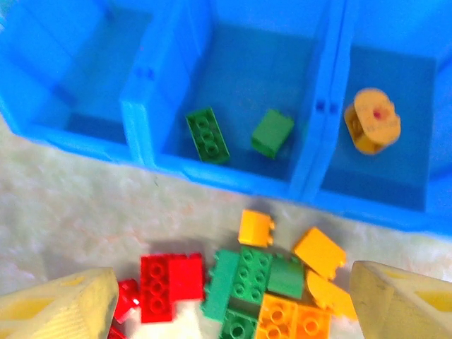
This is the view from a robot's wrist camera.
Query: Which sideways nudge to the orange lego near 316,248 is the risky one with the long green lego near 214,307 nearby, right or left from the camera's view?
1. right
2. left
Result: 2
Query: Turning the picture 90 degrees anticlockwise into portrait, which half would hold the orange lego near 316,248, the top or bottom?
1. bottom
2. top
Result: 2
